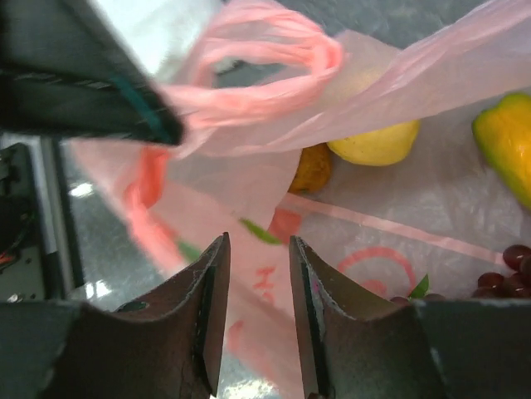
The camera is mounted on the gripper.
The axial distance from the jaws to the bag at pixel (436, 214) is 88 mm.
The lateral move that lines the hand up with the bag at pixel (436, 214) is 150 mm right.
